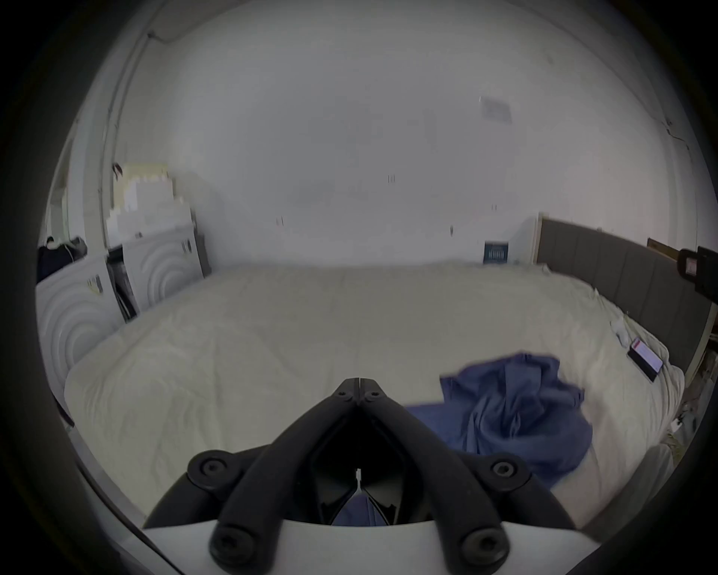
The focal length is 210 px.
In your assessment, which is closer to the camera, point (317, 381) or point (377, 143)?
point (317, 381)

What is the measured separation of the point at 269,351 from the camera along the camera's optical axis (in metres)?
0.322

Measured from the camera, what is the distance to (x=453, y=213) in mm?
860

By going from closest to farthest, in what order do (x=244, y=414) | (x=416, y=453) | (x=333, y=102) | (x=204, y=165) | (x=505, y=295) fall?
1. (x=416, y=453)
2. (x=244, y=414)
3. (x=505, y=295)
4. (x=333, y=102)
5. (x=204, y=165)

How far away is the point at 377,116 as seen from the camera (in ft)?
2.264

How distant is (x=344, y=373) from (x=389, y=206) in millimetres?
773

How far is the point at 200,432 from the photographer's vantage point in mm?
193

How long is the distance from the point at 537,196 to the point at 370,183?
2.839ft

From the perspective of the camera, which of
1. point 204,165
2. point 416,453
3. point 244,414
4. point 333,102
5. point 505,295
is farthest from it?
point 204,165

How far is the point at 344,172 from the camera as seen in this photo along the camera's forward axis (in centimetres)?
83.1

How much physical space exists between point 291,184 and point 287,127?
287 mm

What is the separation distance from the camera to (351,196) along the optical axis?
34.59 inches

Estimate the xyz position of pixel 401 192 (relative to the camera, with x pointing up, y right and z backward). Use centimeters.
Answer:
(41.1, 17.8, -84.6)

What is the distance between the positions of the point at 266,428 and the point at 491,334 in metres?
0.402

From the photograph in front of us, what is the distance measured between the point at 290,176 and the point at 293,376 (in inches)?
35.37

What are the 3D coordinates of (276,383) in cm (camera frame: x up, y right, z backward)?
(-13.9, -12.1, -27.4)

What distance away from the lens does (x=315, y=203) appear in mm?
912

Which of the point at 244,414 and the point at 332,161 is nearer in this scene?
the point at 244,414

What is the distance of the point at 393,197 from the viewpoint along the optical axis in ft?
2.823

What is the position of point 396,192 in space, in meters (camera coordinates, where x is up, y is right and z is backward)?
(0.413, 0.160, -0.848)

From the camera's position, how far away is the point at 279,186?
89.5 cm

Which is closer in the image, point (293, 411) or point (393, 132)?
point (293, 411)

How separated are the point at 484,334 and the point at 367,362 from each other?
228 mm
